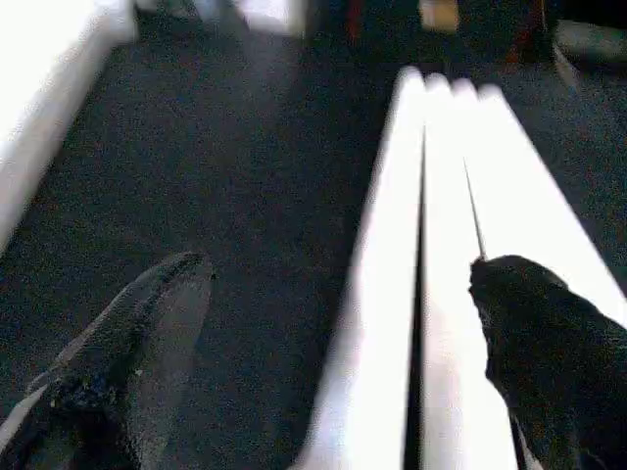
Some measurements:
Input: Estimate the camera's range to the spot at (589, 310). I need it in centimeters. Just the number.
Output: 7.1
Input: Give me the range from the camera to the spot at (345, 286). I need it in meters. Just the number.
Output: 0.287
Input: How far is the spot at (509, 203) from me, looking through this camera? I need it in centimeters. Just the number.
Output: 30.9
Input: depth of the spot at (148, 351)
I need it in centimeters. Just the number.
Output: 6.8
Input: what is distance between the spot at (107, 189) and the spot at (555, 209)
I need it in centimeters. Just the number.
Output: 36.1
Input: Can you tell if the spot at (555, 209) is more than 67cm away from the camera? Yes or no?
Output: no
